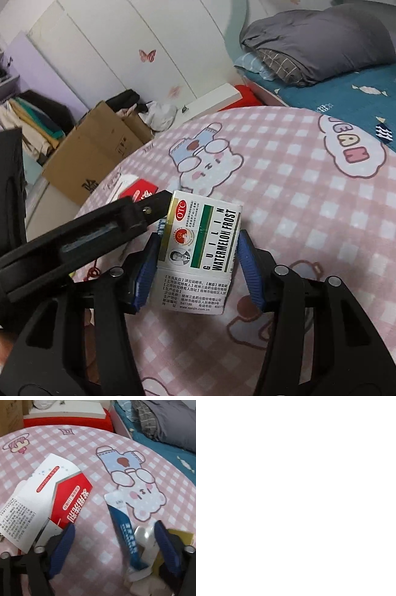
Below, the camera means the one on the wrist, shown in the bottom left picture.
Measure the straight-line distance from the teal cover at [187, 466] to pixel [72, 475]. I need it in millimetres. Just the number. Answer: 910
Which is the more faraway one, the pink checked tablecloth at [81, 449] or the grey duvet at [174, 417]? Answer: grey duvet
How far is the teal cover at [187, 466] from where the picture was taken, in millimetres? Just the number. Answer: 742
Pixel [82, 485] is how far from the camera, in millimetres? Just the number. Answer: 146
